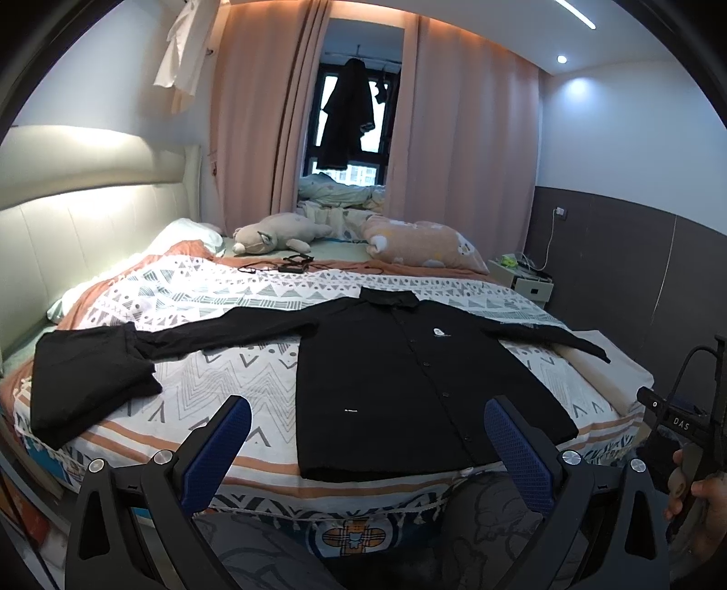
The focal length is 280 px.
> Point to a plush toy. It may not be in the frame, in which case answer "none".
(x=272, y=235)
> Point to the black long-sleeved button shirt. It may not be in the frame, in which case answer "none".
(x=400, y=381)
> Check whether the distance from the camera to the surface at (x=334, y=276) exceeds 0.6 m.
Yes
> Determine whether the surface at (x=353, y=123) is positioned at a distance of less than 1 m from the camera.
No
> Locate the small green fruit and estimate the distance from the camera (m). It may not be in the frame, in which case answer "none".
none
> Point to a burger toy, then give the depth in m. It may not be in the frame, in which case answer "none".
none
